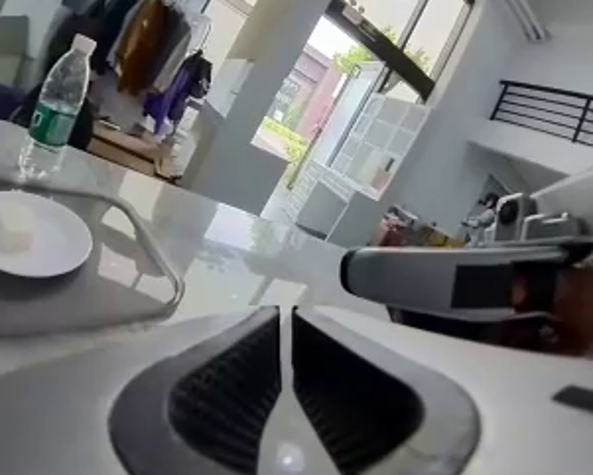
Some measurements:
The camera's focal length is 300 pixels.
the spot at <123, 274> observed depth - 34.5 centimetres
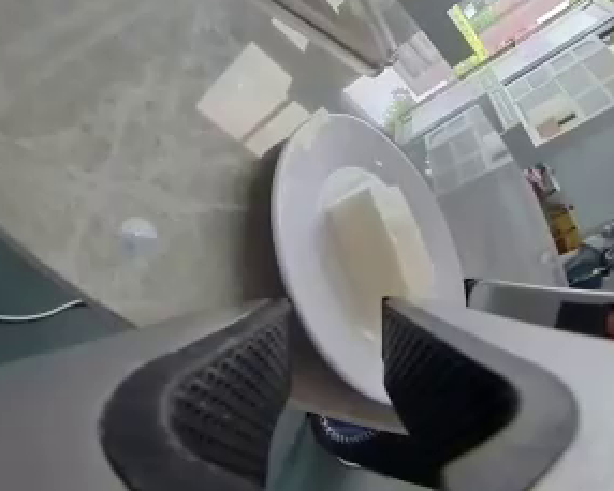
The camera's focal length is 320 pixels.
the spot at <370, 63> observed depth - 26.0 centimetres
